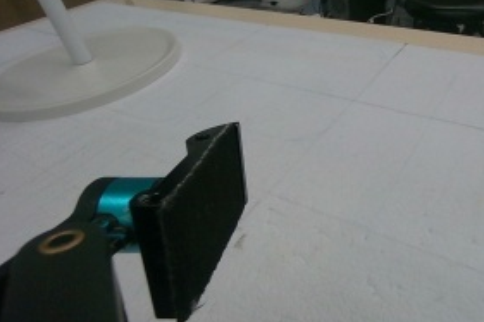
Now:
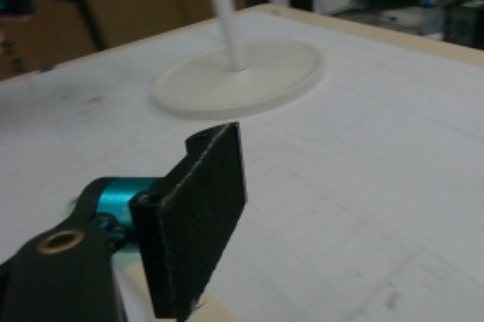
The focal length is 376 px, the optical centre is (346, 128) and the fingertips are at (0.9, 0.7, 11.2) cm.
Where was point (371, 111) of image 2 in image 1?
[227, 85]
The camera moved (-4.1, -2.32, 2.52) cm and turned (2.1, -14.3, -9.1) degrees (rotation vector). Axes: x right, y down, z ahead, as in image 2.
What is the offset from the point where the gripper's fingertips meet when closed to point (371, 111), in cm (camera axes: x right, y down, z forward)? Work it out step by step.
Match in image 1: (227, 85)
Lens distortion: small
With the camera's turn undone = (227, 85) rotated by (-2.1, 14.3, 9.1) degrees = (331, 90)
Parallax in x = 331 - 371 = -40 px
Pixels from centre = 331 - 346 = -15 px
Depth = (focal length * move right - pixels from centre * move ahead) / parallax = (376 * (-4.1) - (-15) * 2.52) / (-40) = (-1541.6 - (-37.8)) / (-40) = -1503.8 / (-40) = 37.6 cm
Right of the camera = (x - centre x) * depth / focal length = (371 - 346) * 37.6 / 376 = 2.5 cm
Down from the camera = (y - centre y) * depth / focal length = (111 - 128) * 37.6 / 376 = -1.7 cm
From the fingertips = (right, down, depth) - fingertips = (2.5, -1.7, 37.6) - (0.9, 0.7, 11.2) = (1.6, -2.4, 26.4) cm
Between the fingers? no
